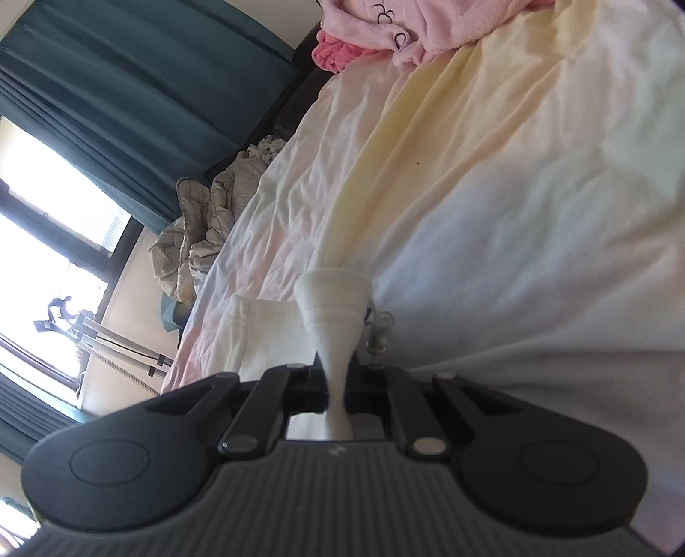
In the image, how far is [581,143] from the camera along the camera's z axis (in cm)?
12.7

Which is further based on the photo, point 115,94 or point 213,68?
point 213,68

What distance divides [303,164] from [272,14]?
1498 millimetres

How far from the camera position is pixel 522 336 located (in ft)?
0.39

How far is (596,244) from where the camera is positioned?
10.3 cm

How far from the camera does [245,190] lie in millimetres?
1052

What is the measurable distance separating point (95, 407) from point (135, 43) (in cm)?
202.2

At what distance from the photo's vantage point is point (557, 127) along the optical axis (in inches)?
5.67

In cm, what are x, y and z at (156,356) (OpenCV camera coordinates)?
(-76.1, 34.1, 118.0)

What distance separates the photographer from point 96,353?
3.446 ft

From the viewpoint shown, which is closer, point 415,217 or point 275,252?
point 415,217

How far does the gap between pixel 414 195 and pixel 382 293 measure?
0.275 feet

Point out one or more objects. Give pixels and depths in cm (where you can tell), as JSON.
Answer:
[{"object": "beige quilted cover", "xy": [201, 223], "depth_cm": 108.9}, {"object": "white ribbed cuff", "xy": [334, 295]}, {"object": "pink fleece garment", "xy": [407, 21], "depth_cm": 34.8}, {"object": "pale bed sheet", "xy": [492, 193], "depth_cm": 17.0}]

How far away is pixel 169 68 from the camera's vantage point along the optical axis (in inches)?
47.70

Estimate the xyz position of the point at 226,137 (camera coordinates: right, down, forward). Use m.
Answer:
(-0.541, -0.691, 1.428)

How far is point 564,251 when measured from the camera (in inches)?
4.62

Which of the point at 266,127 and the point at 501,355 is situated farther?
the point at 266,127

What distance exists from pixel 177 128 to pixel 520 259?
162.8cm
